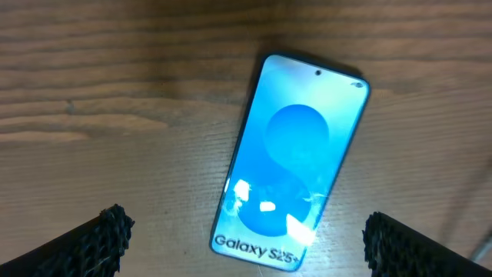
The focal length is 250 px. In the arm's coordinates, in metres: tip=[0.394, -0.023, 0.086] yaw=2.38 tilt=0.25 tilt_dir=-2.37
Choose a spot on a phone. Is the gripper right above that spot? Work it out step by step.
Phone: at (308, 101)
Going straight down, the gripper lands at: (245, 162)
Offset right in the picture ≈ 0.041 m
Offset up in the picture ≈ 0.044 m
Picture right, in the arm's axes = (cos(yaw), sin(yaw)) = (cos(2.38), sin(2.38)) = (-0.724, 0.690)
Picture up, in the arm's axes = (-sin(yaw), cos(yaw)) = (-0.690, -0.724)
Move = offset right × picture right + offset up × picture up = 0.041 × (-0.724, 0.690) + 0.044 × (-0.690, -0.724) = (-0.060, -0.004) m
Target = tip + move = (0.394, -0.023) + (-0.060, -0.004) = (0.334, -0.027) m
Distance to move = √((-0.060)² + (-0.004)²) = 0.060 m
Lined up (within 0.02 m)? 0.060 ≥ 0.02, so no
